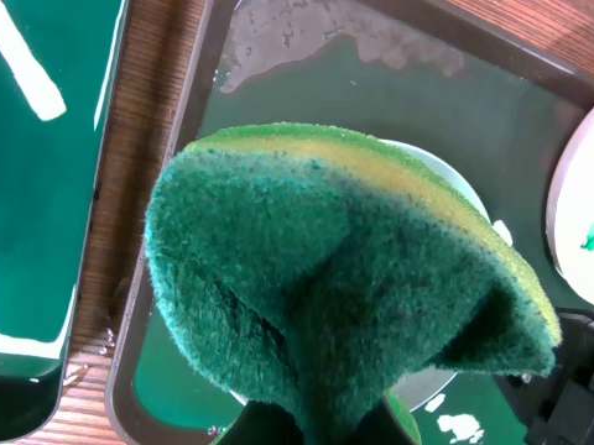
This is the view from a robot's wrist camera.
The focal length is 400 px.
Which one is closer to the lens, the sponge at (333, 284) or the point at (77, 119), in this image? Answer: sponge at (333, 284)
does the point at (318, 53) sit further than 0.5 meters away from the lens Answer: Nope
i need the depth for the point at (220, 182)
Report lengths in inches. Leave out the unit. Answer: 2.6
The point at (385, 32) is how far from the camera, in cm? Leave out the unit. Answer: 22.4
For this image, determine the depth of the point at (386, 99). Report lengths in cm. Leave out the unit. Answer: 23.3
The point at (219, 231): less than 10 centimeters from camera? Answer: Yep
